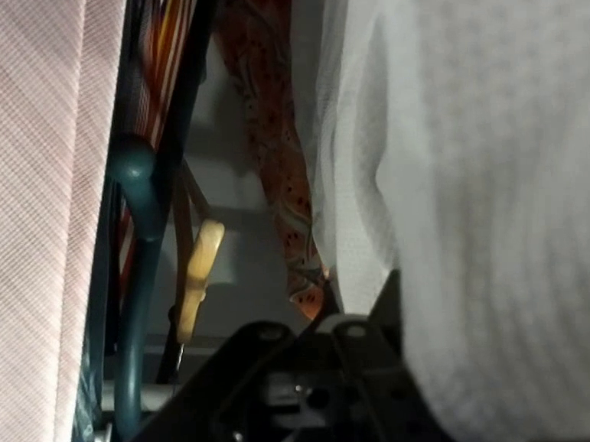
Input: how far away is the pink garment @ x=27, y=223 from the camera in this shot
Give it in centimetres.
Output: Close to 19.8 cm.
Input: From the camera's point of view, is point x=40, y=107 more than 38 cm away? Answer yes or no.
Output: no
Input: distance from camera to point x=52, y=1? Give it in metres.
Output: I'd estimate 0.184 m.
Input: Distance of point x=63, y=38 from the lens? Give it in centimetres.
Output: Roughly 18.8 cm.
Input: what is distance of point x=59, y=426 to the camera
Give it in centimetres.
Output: About 23.2 cm.
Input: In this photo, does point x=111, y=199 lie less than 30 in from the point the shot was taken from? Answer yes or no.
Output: yes
